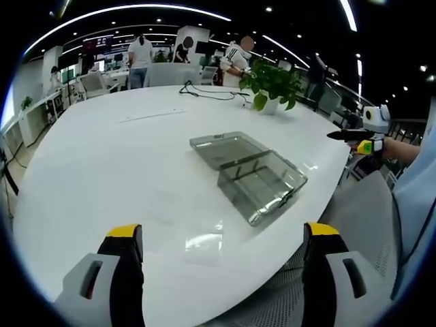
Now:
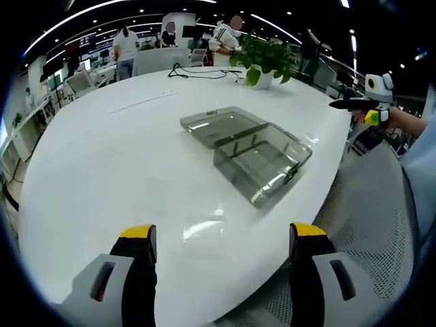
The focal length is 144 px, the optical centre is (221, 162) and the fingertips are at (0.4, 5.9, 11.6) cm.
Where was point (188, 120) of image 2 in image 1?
[197, 140]
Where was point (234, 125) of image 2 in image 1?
[239, 149]
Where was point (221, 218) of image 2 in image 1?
[220, 232]
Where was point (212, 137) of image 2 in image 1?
[218, 160]
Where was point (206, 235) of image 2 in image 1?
[206, 245]
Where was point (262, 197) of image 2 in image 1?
[259, 217]
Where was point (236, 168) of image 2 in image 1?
[237, 190]
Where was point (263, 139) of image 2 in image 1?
[264, 164]
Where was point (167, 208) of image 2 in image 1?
[172, 219]
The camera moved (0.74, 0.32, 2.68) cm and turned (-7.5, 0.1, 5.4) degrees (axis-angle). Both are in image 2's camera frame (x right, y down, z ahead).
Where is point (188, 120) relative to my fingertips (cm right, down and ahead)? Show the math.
Match in image 1: (197, 140)
Lens distortion: small
Corrected for the turn = (197, 140) rotated by (7.5, -0.1, -5.4) degrees = (193, 123)
Disparity in x = 193 - 188 = 5 px, too small to triangulate
Depth by eye ≈ 29.2 cm
Right of the camera ≈ -7.1 cm
Down from the camera ≈ -9.1 cm
From the fingertips = (right, down, depth) - fingertips = (-7.1, -9.1, 29.2) - (0.4, 5.9, 11.6) = (-7.5, -15.0, 17.6) cm
Would closing now pinch that exact spot? no
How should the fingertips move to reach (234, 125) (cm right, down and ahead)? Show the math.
Match in image 1: (239, 149)
Lens distortion: small
Corrected for the turn = (239, 149) rotated by (7.5, -0.1, -5.4) degrees = (237, 128)
Disparity in x = 237 - 234 = 3 px, too small to triangulate
Depth by eye ≈ 30.6 cm
Right of the camera ≈ 2.9 cm
Down from the camera ≈ -8.2 cm
From the fingertips = (right, down, depth) - fingertips = (2.9, -8.2, 30.6) - (0.4, 5.9, 11.6) = (2.5, -14.1, 19.0) cm
Would closing now pinch that exact spot? no
